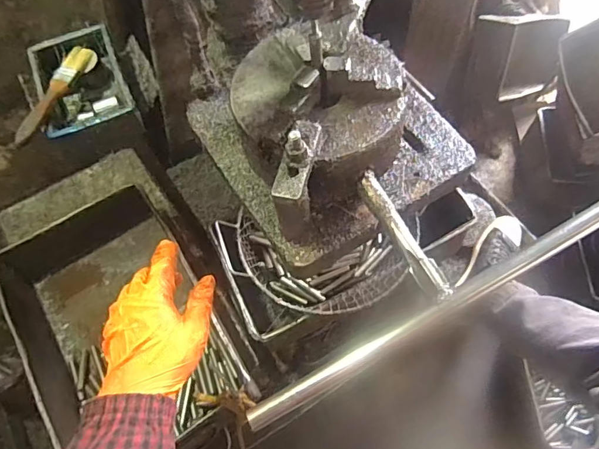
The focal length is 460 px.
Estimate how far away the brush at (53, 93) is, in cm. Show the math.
Edges: (94, 50), (13, 141)
True size across the line of sight ≈ 13.8 cm
Size in the image = sqrt((94 - 13)^2 + (141 - 50)^2) = 122 px
Depth = focal length * true size / size in the image = 460 * 13.8 / 122 = 52.0 cm
